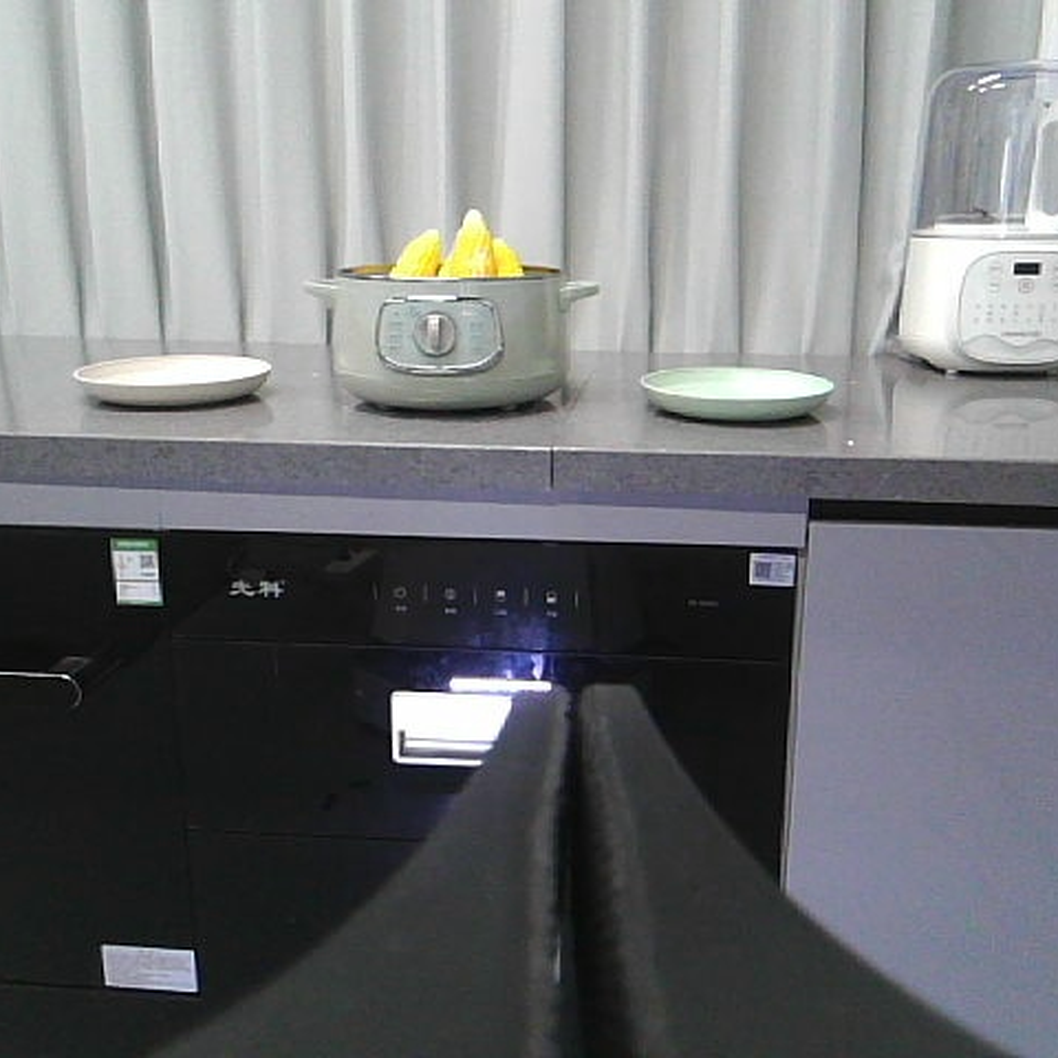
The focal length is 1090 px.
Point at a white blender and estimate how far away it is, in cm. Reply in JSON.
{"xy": [1001, 243], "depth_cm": 128.5}
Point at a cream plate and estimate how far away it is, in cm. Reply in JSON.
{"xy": [159, 386], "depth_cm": 107.8}
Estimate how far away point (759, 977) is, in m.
0.067
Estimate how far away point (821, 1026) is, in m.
0.061
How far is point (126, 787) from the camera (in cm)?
109.3
